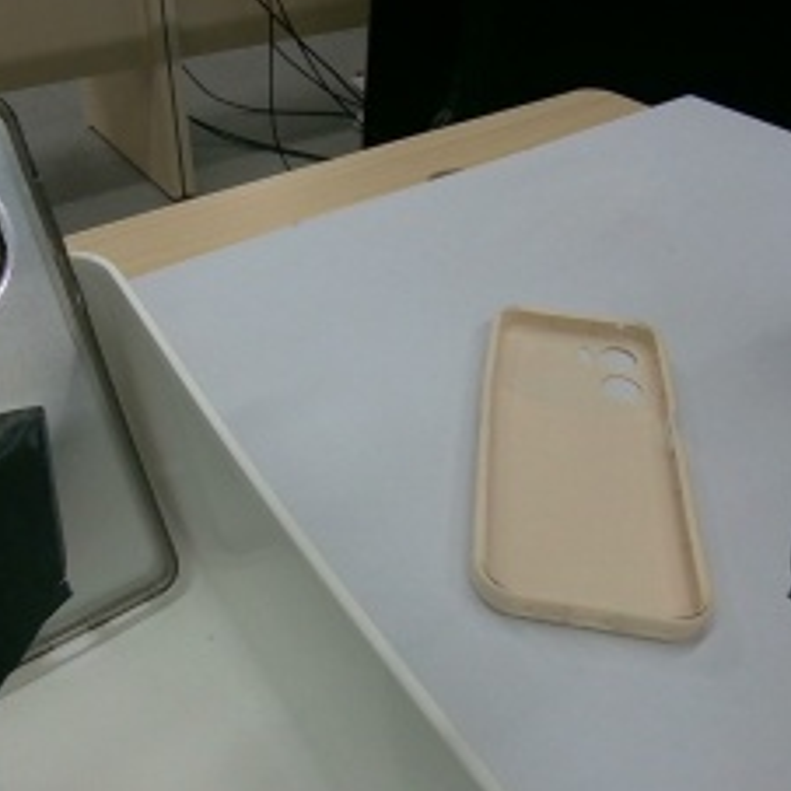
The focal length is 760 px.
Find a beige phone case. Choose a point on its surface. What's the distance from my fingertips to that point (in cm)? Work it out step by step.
Where the fingertips would meet: at (431, 428), depth ≈ 11.4 cm
Beige phone case: at (593, 561), depth ≈ 27.6 cm
Ahead = object depth - fingertip depth = 27.6 - 11.4 = 16.2 cm
Right of the fingertips ≈ 7.3 cm
Down from the fingertips ≈ 5.9 cm
Distance = √(ahead² + right² + down²) = √(16.2² + 7.3² + 5.9²) = 18.7 cm
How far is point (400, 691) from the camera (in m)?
0.142
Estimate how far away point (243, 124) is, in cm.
208.5
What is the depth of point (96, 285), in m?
0.244
